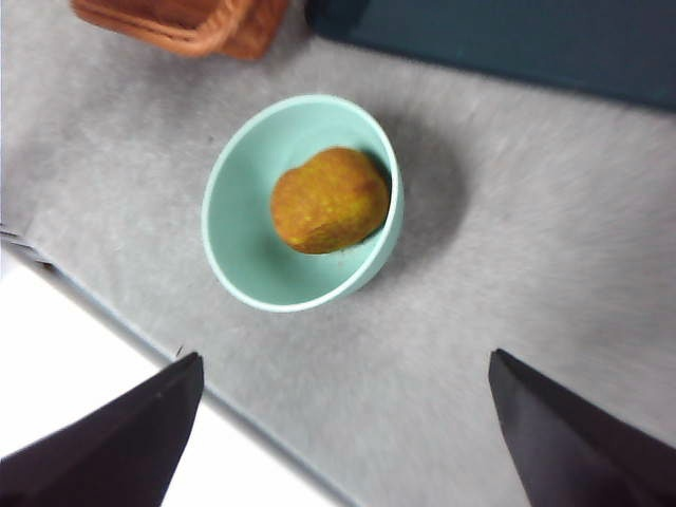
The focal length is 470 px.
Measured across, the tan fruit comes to 6.7 cm.
